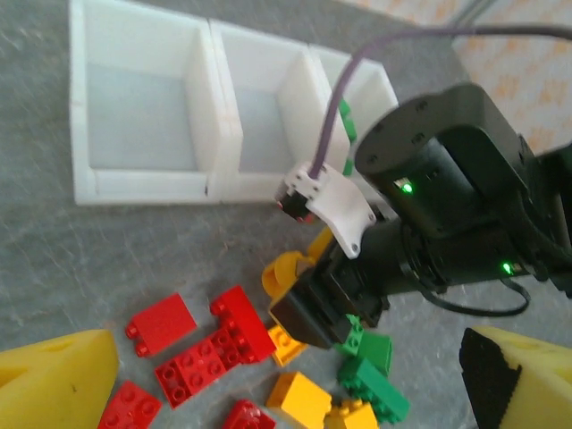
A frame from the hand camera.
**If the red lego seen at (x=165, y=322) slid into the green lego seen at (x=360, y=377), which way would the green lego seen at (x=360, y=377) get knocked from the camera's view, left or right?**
Right

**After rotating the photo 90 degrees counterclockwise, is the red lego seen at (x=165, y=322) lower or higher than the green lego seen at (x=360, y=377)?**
Lower

